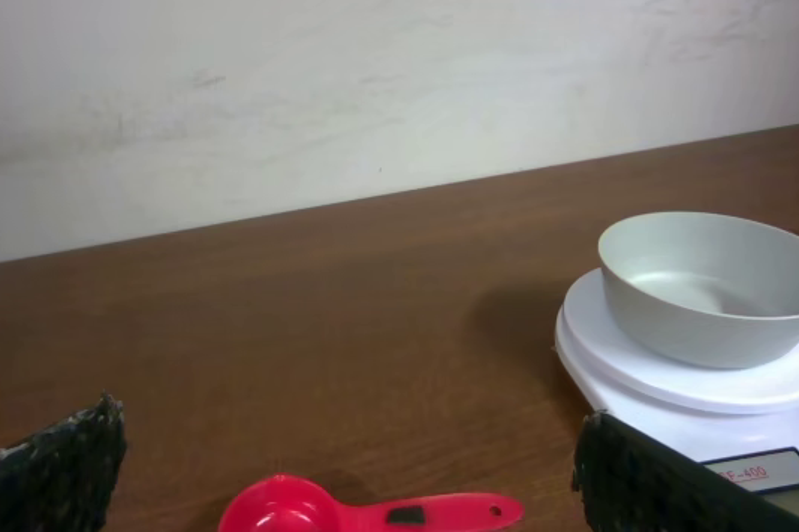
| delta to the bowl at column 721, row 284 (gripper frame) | right 0.242 metres, down 0.081 metres, forward 0.211 metres |
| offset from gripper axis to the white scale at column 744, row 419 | right 0.207 metres, down 0.116 metres |
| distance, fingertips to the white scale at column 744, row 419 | 0.268 metres |
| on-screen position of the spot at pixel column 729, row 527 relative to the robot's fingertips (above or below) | below |
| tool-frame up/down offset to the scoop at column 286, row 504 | down 0.150 metres |
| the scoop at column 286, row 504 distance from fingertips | 0.184 metres |
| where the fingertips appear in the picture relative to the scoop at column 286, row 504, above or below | above |
